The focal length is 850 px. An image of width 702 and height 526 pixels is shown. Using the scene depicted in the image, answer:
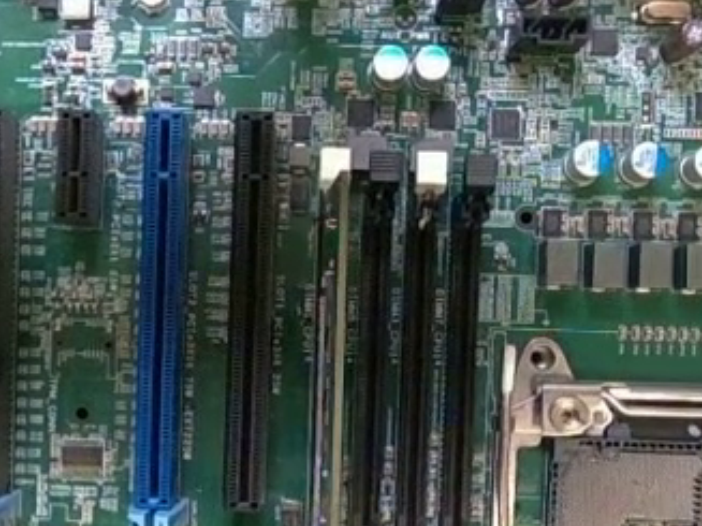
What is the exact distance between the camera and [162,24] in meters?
0.204

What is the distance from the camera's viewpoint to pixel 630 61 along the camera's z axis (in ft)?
0.686

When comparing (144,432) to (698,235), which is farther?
(698,235)

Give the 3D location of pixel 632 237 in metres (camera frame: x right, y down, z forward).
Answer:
(0.064, -0.005, 0.204)

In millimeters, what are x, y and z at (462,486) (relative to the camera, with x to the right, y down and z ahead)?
(26, 51, 193)

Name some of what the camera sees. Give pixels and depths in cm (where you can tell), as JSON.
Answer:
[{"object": "motherboard", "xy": [86, 378], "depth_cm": 19.5}, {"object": "ram", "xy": [338, 378]}]

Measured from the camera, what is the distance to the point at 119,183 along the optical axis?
20.0 cm

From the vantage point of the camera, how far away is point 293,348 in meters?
0.198

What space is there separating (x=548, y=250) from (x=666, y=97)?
0.046 m

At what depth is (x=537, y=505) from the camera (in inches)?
7.72

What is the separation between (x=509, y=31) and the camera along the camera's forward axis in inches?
8.12

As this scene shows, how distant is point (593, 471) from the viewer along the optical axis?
0.197 metres

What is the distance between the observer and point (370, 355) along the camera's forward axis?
0.196 meters

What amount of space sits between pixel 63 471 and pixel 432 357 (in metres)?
0.091

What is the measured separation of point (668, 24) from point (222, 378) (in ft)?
0.431

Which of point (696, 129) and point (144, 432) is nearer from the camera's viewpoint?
point (144, 432)

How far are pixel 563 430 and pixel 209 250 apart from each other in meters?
0.091
